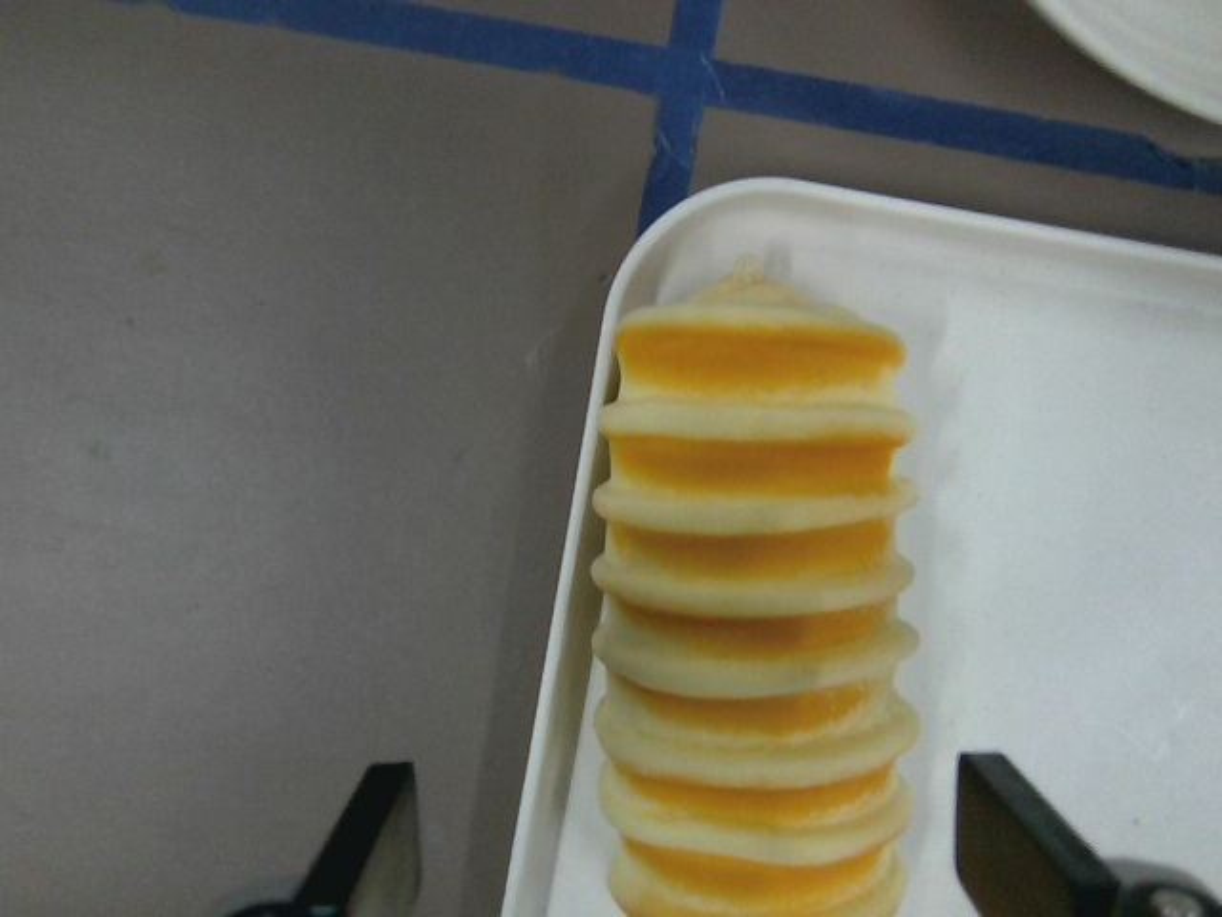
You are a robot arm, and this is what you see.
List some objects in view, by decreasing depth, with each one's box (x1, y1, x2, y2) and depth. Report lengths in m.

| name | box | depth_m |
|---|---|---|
| white plate | [502, 180, 1222, 917] | 0.202 |
| yellow ridged pastry | [592, 260, 918, 917] | 0.171 |

